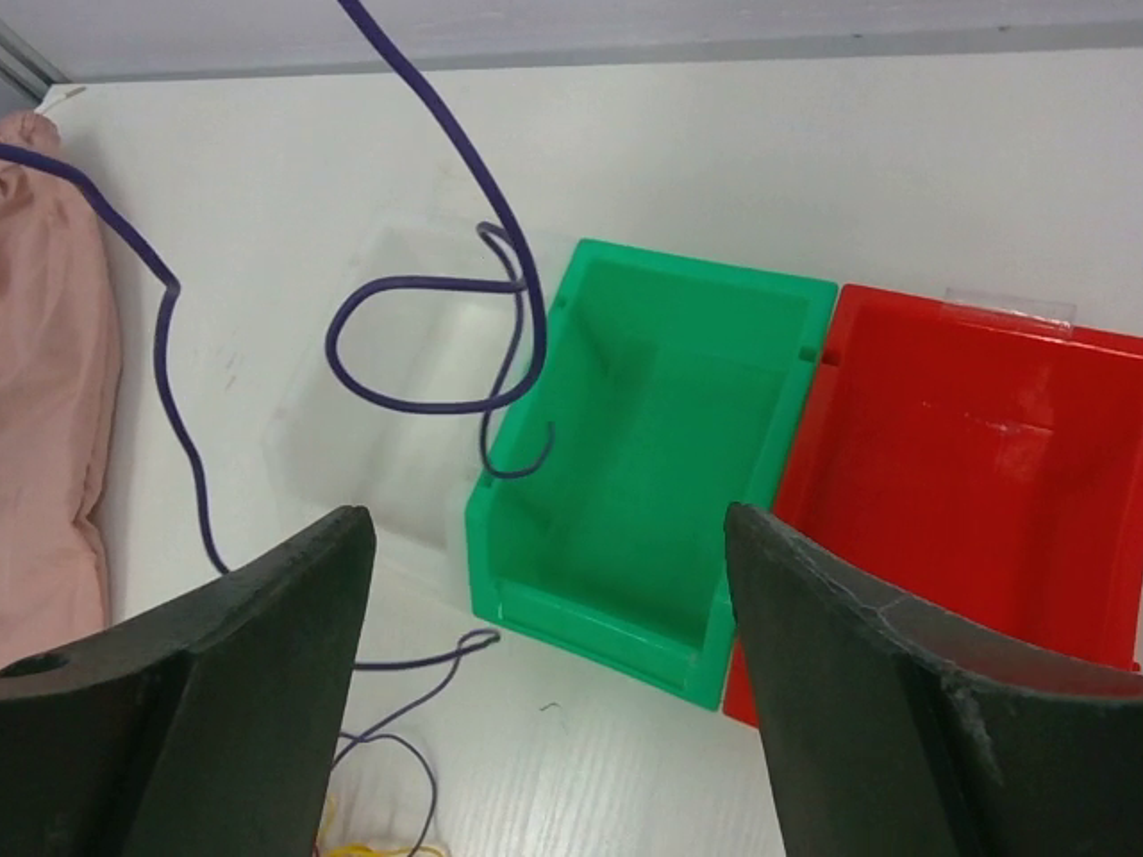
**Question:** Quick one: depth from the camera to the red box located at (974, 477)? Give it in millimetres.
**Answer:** 347 millimeters

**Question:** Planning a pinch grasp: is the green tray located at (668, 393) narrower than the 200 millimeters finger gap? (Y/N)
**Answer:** Y

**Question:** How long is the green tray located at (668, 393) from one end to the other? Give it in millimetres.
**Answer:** 180 millimeters

